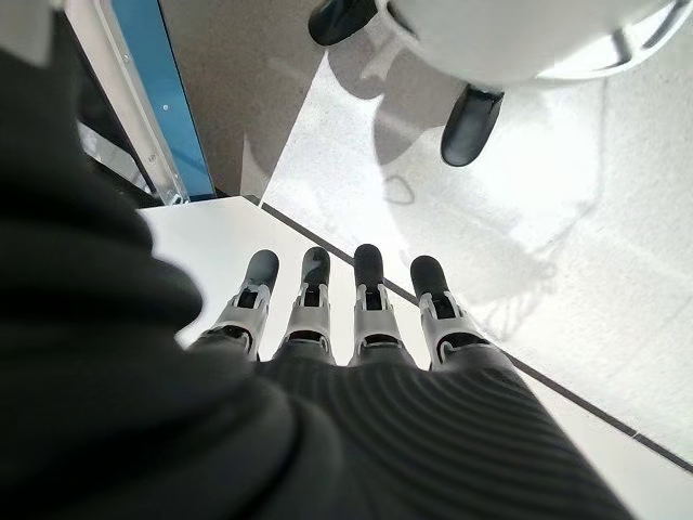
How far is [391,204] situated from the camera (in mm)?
591

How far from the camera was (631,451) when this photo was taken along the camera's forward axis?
44.0 centimetres

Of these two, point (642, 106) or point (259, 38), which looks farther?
point (259, 38)

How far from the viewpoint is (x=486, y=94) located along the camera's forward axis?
468mm

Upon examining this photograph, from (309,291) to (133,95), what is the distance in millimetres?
329

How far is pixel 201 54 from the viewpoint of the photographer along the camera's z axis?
644 millimetres

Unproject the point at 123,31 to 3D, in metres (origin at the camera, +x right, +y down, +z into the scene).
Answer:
(-0.170, -0.202, 0.283)

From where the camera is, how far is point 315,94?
587 mm

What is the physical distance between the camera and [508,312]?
57.0 cm

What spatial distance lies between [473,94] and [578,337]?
43.2 cm

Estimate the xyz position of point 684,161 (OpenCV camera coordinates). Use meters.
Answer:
(0.511, -0.140, 0.437)

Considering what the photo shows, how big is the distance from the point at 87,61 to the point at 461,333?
0.382 meters

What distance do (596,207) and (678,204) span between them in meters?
0.102

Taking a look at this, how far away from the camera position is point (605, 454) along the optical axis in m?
0.407

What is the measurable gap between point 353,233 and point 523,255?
0.954ft

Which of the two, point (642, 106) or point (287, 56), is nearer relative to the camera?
point (642, 106)

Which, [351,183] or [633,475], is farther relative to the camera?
[351,183]

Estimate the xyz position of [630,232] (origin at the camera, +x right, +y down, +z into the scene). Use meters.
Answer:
(0.469, -0.045, 0.482)

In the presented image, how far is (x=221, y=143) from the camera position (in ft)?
2.223

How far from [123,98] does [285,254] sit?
0.262m

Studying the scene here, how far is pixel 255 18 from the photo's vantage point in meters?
0.589
